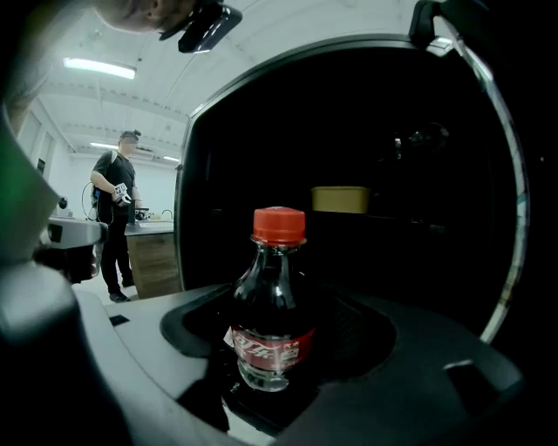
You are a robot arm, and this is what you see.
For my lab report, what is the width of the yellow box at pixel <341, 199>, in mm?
42 millimetres wide.
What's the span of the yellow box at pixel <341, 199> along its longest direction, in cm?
9.4 centimetres or so.
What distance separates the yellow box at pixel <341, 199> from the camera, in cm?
It's 20.2 centimetres away.
